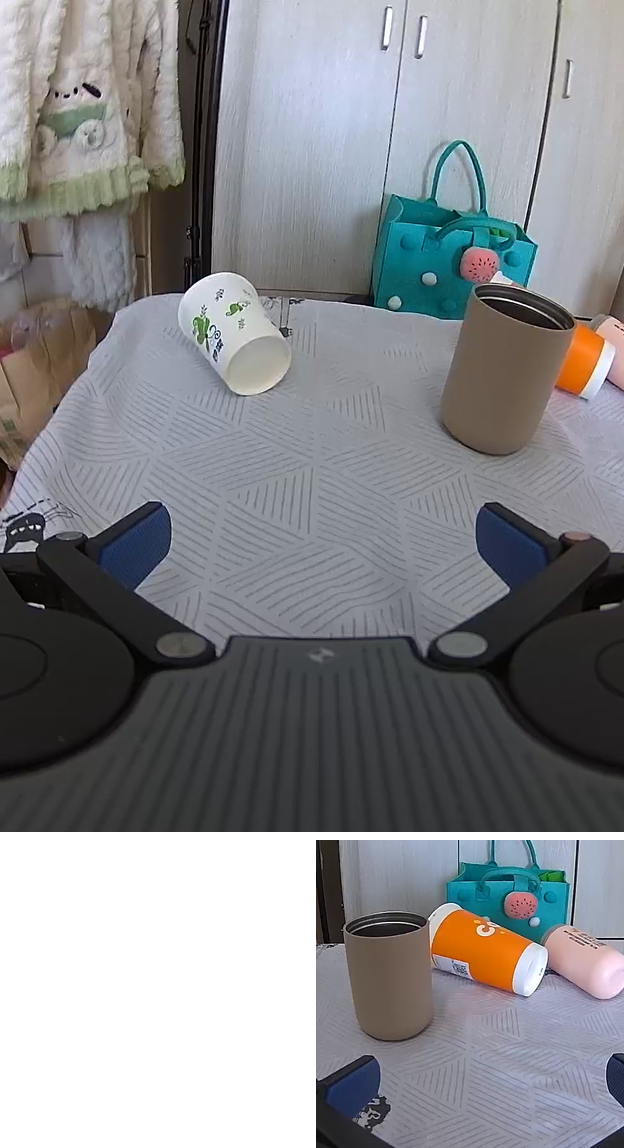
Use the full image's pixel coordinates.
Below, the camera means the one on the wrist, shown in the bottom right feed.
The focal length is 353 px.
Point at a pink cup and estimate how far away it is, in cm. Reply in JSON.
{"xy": [587, 961], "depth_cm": 38.7}
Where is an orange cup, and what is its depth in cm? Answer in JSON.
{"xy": [488, 949], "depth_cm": 38.5}
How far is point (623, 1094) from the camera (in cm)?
11.1
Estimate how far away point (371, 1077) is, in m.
0.114
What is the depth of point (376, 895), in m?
0.992
